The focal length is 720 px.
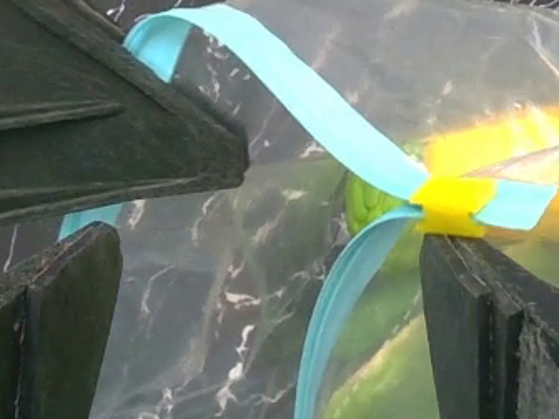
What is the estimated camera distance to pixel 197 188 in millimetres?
184

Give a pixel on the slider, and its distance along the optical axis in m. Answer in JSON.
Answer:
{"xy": [451, 200], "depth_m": 0.143}

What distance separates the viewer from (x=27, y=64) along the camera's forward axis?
16.4cm

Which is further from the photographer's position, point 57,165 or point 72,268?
point 57,165

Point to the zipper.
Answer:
(335,321)

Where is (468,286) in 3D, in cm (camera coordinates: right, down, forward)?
(2.9, 1.2, 11.0)

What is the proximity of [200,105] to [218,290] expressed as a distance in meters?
0.296

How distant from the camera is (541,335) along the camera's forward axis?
0.084 metres

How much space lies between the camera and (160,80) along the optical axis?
172 mm

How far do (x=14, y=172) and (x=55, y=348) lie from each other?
0.245ft

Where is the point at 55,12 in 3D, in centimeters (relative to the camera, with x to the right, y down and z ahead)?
(-4.9, -4.4, 15.8)

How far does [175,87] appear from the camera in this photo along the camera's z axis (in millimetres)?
179

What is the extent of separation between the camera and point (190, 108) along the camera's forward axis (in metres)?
0.175

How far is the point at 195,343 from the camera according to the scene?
1.534 feet

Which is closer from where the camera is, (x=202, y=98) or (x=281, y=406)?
(x=202, y=98)

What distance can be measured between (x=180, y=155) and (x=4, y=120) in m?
0.041

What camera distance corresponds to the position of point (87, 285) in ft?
0.420

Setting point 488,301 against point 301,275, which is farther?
point 301,275

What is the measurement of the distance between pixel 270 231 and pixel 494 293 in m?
0.356
